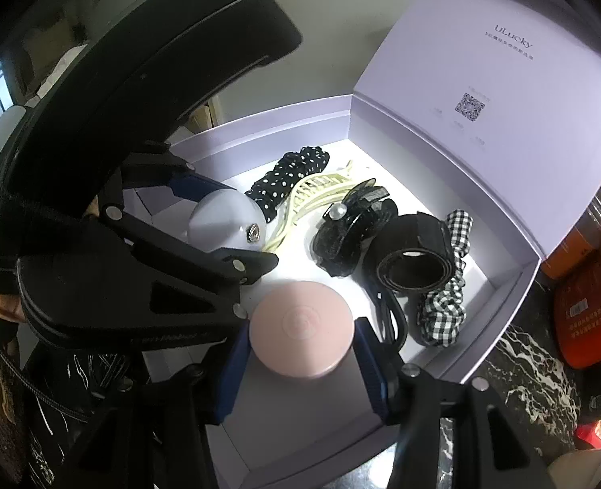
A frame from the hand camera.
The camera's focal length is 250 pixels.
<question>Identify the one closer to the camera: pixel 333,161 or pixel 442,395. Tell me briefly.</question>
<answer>Pixel 442,395, I think.</answer>
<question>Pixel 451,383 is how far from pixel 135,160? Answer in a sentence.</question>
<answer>It's about 18.2 cm.</answer>
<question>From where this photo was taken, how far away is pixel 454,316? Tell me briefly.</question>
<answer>Somewhere near 11.3 cm.</answer>
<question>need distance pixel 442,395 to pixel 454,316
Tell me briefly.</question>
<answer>About 6.2 cm.</answer>
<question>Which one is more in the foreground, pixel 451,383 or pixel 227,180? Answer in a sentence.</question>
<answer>That would be pixel 451,383.</answer>
